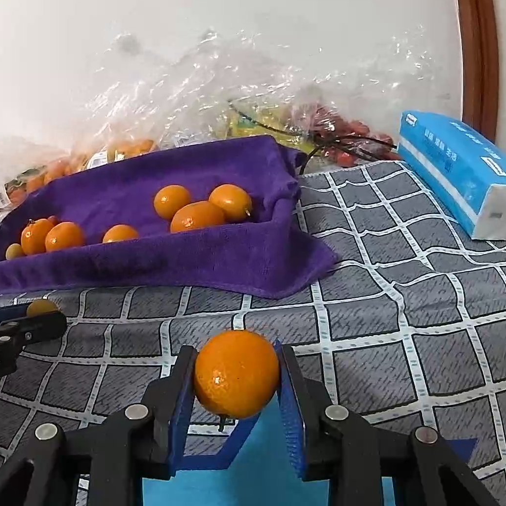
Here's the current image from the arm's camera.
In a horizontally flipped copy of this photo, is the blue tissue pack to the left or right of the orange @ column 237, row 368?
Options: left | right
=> left
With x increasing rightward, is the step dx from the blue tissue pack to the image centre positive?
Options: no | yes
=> no
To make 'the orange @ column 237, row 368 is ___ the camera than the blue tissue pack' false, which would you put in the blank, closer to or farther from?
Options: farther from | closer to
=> farther from
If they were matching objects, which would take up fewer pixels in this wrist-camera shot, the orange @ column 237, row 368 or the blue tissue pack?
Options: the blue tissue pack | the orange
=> the blue tissue pack
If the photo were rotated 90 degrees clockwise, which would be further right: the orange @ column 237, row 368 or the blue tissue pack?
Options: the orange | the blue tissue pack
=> the blue tissue pack
